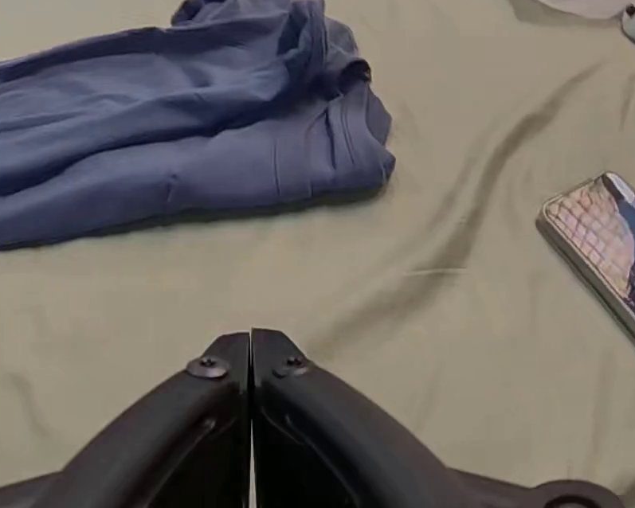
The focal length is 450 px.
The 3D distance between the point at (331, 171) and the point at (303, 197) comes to 23 mm.
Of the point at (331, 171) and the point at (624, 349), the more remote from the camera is the point at (331, 171).
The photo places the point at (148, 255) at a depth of 253 mm.
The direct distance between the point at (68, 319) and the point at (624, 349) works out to 288 mm.
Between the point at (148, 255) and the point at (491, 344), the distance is 191 mm.
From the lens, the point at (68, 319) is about 226 mm away.
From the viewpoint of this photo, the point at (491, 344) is 208 mm away.
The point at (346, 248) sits 250 mm from the camera.
